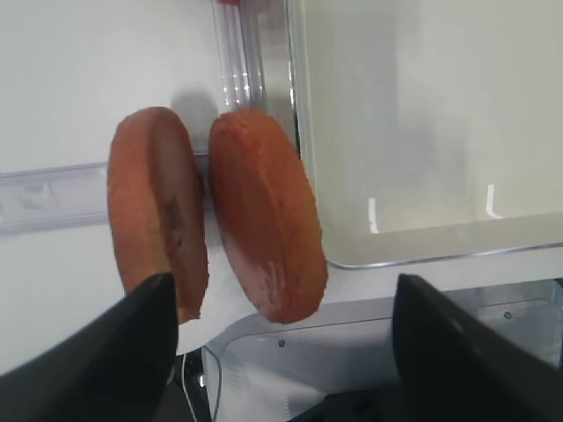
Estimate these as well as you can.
What's the camera depth reading for the bun halves at (265, 216), in centimetres?
Approx. 16.3 cm
Which way is the bun halves at (265, 216) from the fingertips, left or right, and how far, in centimetres?
Left 0.7 cm
